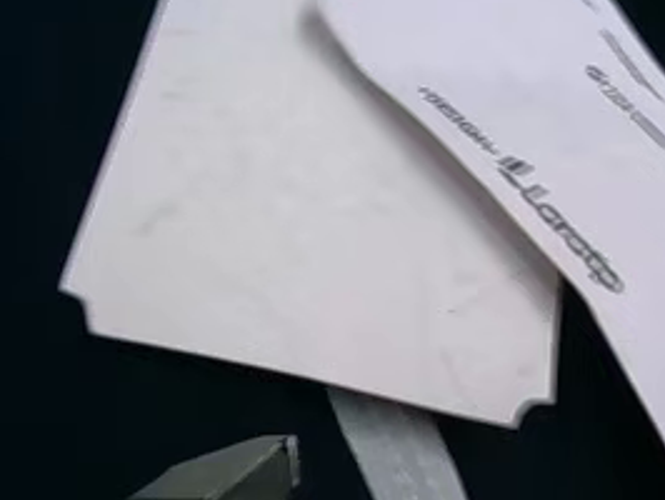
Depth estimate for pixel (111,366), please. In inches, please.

Roughly 5.0 inches.

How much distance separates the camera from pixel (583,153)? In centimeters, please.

Somewhere near 16.1 centimeters.

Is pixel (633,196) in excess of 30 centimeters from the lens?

no

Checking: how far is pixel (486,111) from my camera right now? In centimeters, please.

It's 16.0 centimeters away.

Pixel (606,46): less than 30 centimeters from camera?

yes

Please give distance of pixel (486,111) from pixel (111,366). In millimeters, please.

My estimate is 71 millimeters.

